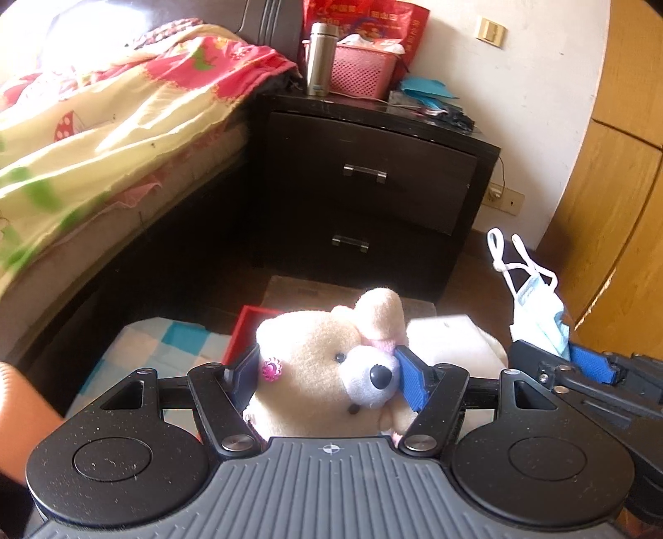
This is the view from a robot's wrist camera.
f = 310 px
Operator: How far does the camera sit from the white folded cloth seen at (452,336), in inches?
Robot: It's about 8.6 in away.
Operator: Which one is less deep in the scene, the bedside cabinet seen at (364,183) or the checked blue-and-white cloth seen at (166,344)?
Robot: The checked blue-and-white cloth is nearer the lens.
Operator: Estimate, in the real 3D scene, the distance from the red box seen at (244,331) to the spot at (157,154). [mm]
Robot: About 275 mm apart.
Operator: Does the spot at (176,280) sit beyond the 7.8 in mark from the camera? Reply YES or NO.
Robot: YES
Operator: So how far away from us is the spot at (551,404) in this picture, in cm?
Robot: Around 6.8 cm.
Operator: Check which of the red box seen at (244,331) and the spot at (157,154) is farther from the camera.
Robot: The spot at (157,154) is further away.
